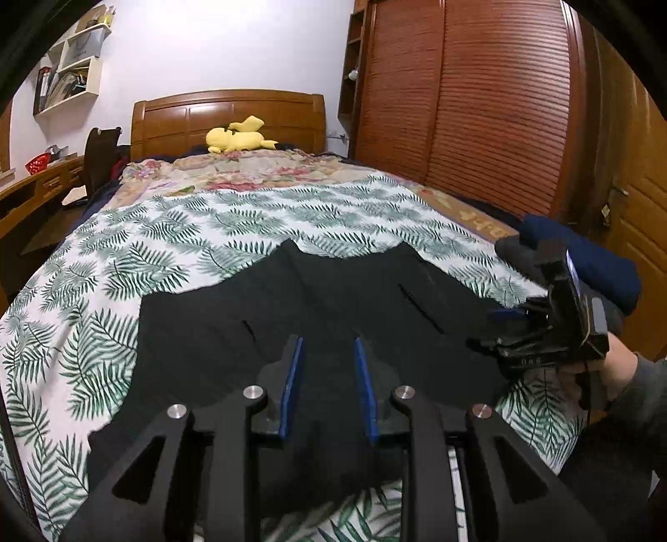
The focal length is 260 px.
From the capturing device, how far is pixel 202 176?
3.593 ft

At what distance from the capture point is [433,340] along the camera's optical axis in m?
0.270

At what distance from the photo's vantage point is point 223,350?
24.9cm

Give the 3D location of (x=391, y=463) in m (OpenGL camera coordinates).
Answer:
(0.047, -0.144, -0.157)

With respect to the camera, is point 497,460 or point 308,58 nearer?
point 497,460

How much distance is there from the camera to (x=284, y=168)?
51.07 inches

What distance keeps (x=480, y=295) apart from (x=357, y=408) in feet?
1.107

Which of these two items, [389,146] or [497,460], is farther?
[389,146]

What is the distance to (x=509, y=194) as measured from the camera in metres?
0.767

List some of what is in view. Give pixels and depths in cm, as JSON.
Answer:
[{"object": "wooden headboard", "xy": [227, 112], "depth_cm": 140.5}, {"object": "bed", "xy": [166, 233], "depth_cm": 49.6}, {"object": "yellow plush toy", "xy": [239, 139], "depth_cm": 139.2}, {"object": "louvred wooden wardrobe", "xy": [466, 104], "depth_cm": 80.5}]

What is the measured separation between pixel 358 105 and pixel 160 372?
72.75 inches

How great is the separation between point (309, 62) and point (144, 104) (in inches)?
50.84

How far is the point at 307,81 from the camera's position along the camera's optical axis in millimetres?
1591

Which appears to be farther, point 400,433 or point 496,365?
point 496,365

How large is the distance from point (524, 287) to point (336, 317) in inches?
16.86

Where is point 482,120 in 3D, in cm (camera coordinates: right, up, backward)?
(61.8, 64.4, -77.2)

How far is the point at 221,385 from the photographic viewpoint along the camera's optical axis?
0.211 metres

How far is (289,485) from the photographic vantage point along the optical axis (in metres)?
0.132
